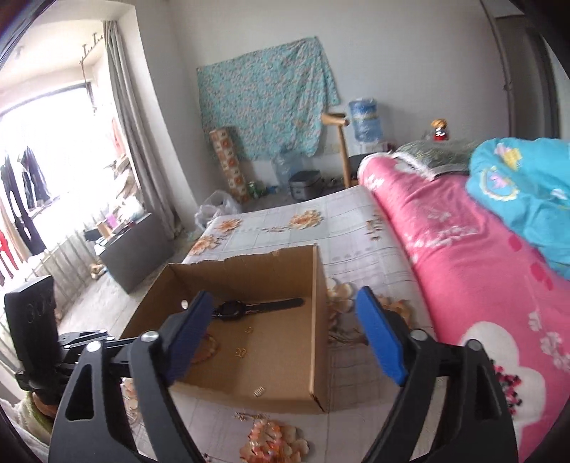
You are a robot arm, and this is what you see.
From the viewpoint of this photo, the spot at (248, 307) is 0.39 m away.
From the viewpoint of this photo, the spot at (402, 223) is 0.45 m away.
From the viewpoint of this photo, the spot at (291, 189) is 1.81 m away.
From the viewpoint of this photo, the spot at (418, 72) is 1.28 m away.
From the viewpoint of this photo, the spot at (259, 185) is 2.22 m away.
From the viewpoint of this photo, the spot at (292, 379) is 0.26 m away.
Seen from the camera, the spot at (167, 198) lies at a depth of 1.79 m.
The Euclidean distance from the spot at (292, 379) to the spot at (259, 185) measures 2.10 m.
